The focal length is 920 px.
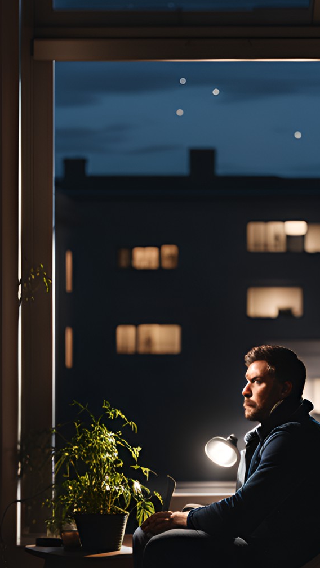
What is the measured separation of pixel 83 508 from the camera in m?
3.81

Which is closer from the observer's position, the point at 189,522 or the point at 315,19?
the point at 189,522

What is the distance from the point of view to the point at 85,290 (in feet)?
14.5

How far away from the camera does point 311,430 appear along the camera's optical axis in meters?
3.50

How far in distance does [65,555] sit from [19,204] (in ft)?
5.16

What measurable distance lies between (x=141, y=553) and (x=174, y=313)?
1.21 meters

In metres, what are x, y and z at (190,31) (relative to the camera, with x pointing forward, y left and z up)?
(4.33, -0.14, 1.19)

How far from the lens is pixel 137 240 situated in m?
4.41

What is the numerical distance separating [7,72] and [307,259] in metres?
1.65

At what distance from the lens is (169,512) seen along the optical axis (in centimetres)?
364

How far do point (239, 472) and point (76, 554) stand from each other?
0.74 m

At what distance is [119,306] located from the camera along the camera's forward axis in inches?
174

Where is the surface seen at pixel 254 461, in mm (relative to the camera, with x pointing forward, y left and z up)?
(3679, -377, -710)

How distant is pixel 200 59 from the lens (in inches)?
171

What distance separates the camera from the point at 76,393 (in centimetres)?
443

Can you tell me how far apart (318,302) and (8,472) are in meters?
1.62

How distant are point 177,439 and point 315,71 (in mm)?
1879

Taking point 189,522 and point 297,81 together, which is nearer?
point 189,522

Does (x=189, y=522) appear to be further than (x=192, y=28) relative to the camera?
No

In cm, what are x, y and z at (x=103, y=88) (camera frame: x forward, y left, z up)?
(443, 27, 94)

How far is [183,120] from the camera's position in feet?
14.4
